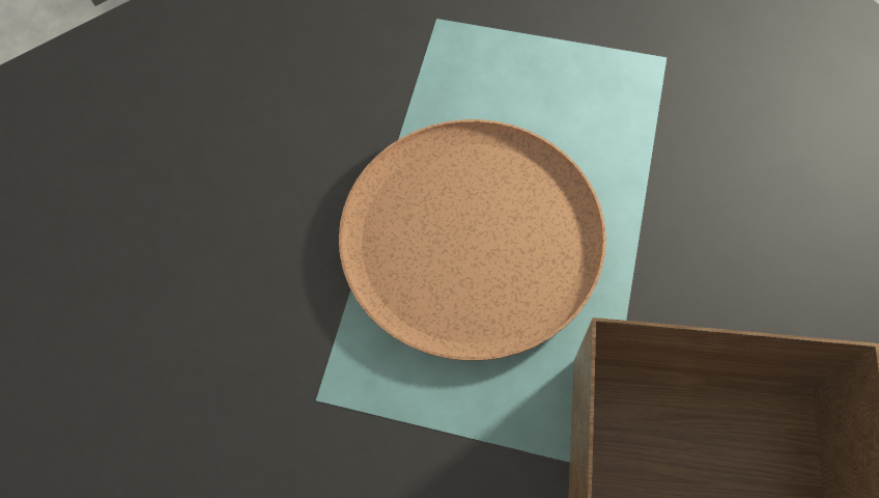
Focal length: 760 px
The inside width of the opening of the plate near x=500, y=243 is 25.0 cm.
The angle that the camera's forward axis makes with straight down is 25 deg.
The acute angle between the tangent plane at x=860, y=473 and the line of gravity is 0 deg.
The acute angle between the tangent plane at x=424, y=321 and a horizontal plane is 0 deg.
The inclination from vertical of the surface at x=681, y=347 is 0 deg.
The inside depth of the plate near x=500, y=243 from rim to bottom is 1.5 cm.
